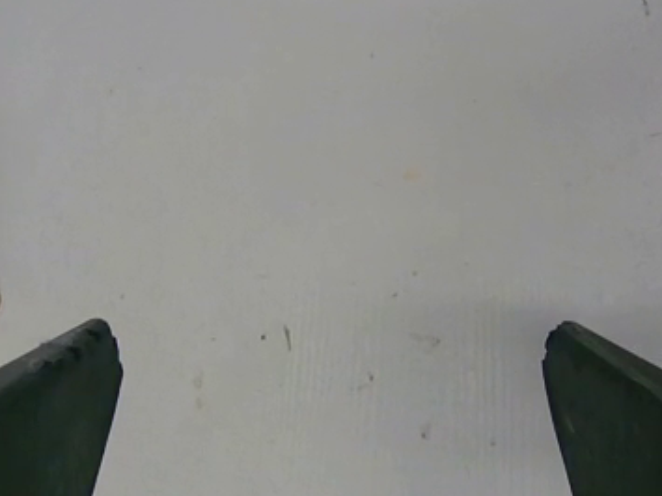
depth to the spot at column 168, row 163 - 47.9 cm.
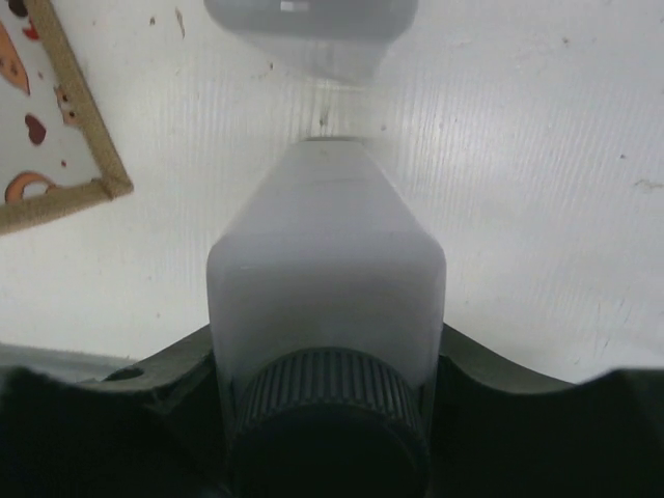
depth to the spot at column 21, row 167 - 19.5 cm.
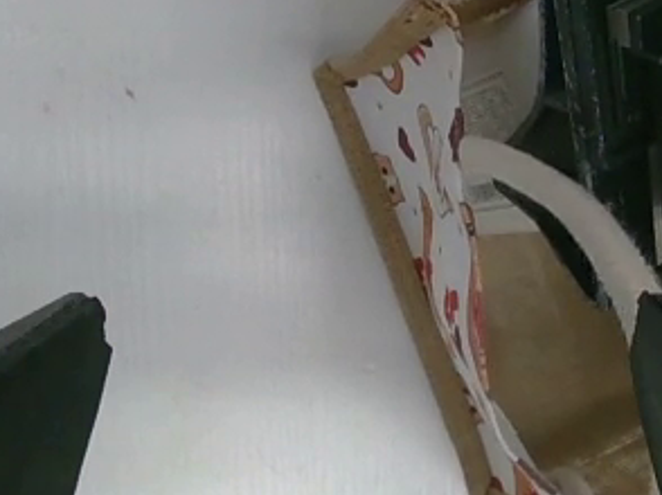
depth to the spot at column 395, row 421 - 41.0 cm.
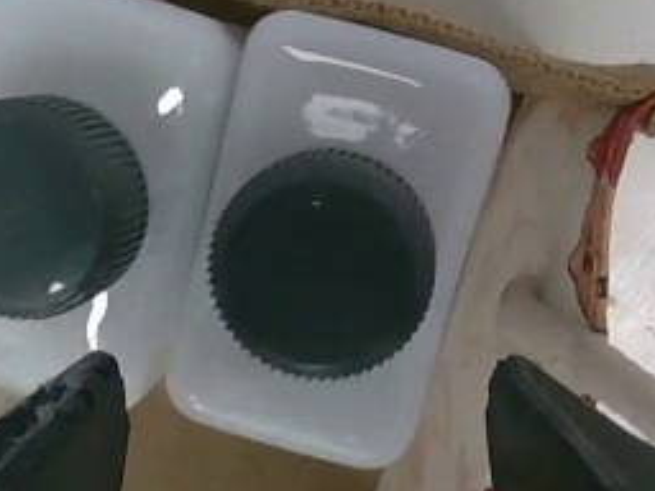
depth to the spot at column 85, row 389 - 12.5 cm.
